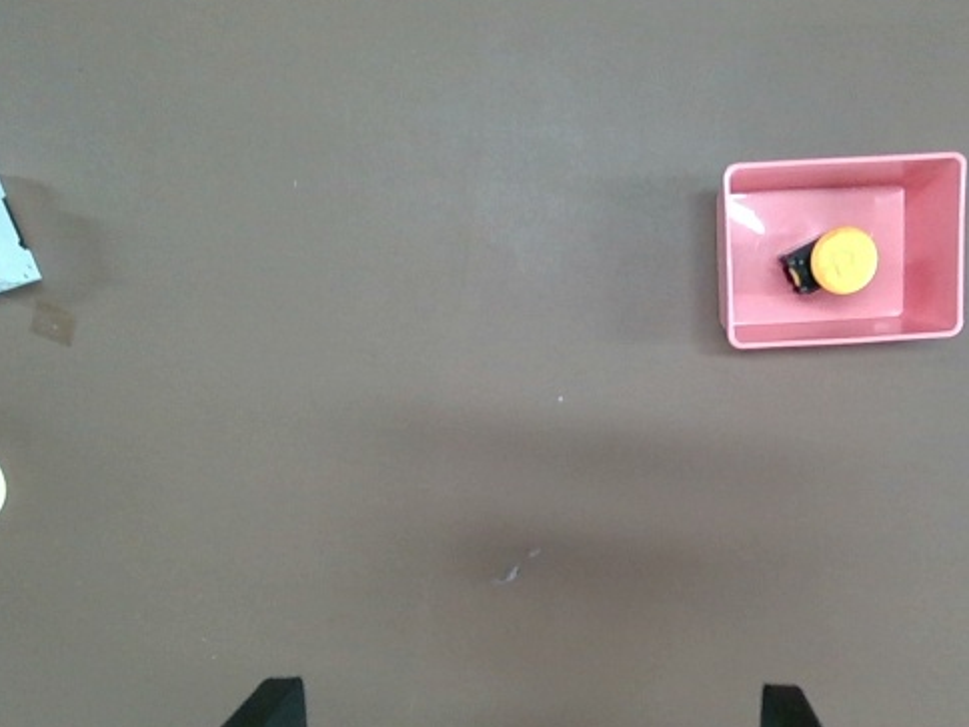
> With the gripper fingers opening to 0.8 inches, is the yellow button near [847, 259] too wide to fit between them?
yep
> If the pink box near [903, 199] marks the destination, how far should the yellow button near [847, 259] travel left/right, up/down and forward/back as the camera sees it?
right by 2.5 inches, up by 2.2 inches and forward by 3.0 inches
